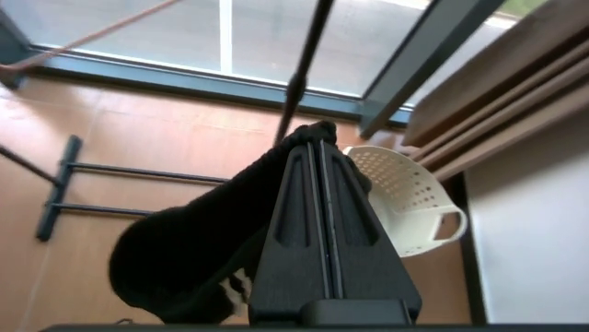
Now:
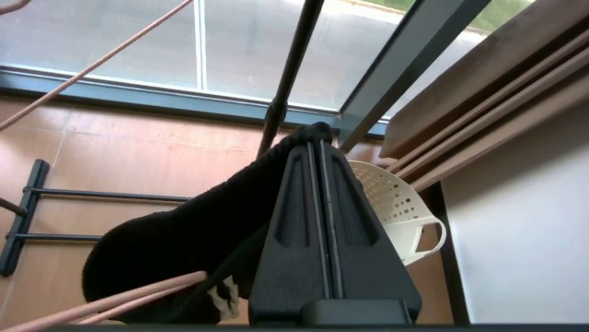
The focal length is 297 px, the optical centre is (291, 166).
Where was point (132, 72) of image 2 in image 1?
[159, 54]
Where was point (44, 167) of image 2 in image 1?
[78, 142]
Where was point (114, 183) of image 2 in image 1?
[141, 161]
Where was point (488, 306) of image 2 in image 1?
[505, 300]
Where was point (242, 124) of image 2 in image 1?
[264, 108]
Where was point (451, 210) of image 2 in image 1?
[473, 200]
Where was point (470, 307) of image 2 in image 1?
[488, 299]
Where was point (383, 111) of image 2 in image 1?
[404, 98]
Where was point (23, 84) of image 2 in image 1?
[59, 64]
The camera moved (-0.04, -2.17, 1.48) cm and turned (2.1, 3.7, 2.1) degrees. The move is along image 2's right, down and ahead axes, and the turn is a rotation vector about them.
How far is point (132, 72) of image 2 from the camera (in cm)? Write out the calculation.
Match in image 1: (159, 54)
Lens distortion: small
Without the rotation = (159, 54) rotated by (-2.1, -3.7, -2.1) degrees = (133, 68)
Disparity in y = 68 - 72 = -4 px, too small to triangulate
Depth ≈ 121.0 cm
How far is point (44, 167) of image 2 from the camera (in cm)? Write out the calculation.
Match in image 1: (78, 142)
Lens distortion: small
Without the rotation = (78, 142) rotated by (-2.1, -3.7, -2.1) degrees = (47, 161)
Disparity in y = 161 - 167 = -6 px, too small to triangulate
Depth ≈ 107.5 cm
